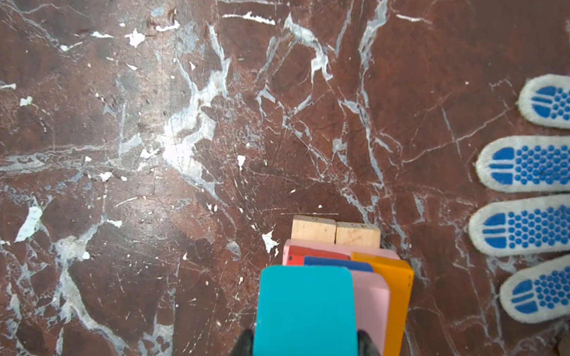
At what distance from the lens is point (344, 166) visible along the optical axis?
173 mm

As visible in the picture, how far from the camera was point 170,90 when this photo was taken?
182mm

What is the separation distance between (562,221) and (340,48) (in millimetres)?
157

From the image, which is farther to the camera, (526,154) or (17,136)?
(17,136)

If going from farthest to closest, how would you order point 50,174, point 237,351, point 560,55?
point 50,174 → point 560,55 → point 237,351

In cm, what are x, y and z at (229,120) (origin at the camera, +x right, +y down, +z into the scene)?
(-3.3, -3.3, 17.9)

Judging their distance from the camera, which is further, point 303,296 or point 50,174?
point 50,174

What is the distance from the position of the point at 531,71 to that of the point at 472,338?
15.2cm

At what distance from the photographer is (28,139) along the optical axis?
0.19 metres

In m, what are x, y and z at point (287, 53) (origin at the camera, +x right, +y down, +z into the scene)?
(0.002, -0.070, 0.172)

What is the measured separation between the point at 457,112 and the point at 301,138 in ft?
0.30

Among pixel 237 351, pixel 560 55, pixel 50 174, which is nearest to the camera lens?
pixel 237 351

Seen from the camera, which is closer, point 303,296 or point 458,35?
point 303,296

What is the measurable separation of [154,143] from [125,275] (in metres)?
0.08

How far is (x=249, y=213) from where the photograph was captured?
0.18m

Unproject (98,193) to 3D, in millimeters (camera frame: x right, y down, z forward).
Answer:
(-118, 9, 192)

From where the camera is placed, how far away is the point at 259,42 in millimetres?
174

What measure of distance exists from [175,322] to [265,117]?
0.14 metres

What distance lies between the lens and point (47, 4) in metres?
0.19

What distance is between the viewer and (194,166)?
18.3 centimetres

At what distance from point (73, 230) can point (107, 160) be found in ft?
0.16

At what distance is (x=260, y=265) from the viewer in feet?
0.60

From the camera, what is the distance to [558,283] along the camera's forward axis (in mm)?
159
